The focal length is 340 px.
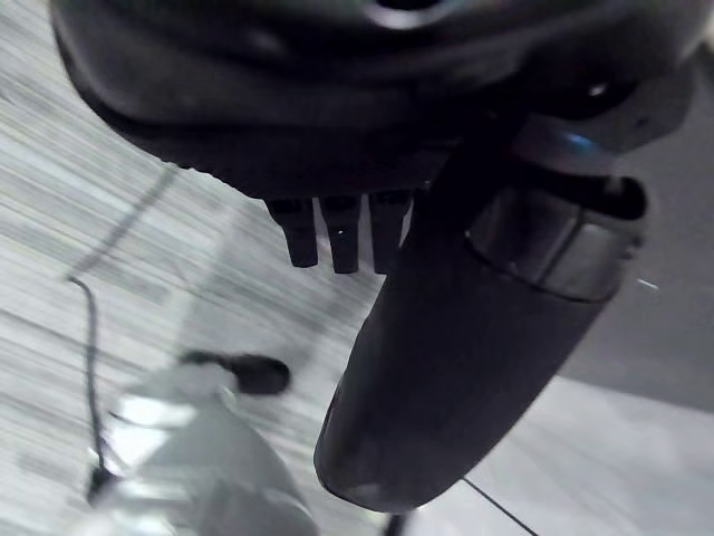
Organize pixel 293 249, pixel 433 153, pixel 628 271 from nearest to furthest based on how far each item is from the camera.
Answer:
pixel 433 153
pixel 293 249
pixel 628 271

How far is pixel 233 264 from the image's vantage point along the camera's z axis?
2.058ft

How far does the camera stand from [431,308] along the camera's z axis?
0.055m

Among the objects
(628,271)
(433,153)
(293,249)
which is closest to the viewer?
(433,153)

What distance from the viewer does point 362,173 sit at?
0.233 feet

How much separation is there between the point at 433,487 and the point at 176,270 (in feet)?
2.070

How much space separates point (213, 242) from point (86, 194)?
0.204 metres

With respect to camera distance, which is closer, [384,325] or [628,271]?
[384,325]

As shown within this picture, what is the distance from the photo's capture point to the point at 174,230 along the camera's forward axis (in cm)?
59.3

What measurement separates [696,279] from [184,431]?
0.374 metres

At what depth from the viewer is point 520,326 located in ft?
0.168

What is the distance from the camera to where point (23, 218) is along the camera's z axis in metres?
0.522

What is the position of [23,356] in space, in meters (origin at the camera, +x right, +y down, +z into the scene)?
(-0.551, 0.117, 0.524)

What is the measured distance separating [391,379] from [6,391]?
75.1 centimetres

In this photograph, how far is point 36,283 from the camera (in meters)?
0.528

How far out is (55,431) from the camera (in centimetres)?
54.0

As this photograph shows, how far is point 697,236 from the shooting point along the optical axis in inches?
8.21

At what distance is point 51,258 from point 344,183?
2.244 ft

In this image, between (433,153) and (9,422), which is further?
(9,422)

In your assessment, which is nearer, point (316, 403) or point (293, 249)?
point (293, 249)

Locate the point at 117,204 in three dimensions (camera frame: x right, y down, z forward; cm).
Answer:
(-42.9, -13.1, 56.6)

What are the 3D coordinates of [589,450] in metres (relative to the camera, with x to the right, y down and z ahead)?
(0.302, 0.234, 0.466)

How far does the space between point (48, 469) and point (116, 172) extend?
1.639 feet
